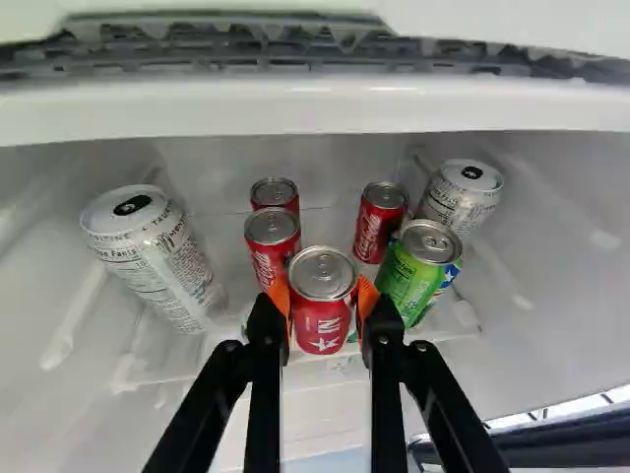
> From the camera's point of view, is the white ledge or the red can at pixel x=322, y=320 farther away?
the red can
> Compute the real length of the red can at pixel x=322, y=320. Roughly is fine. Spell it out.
eight centimetres
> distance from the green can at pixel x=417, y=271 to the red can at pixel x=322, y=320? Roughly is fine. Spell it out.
nine centimetres
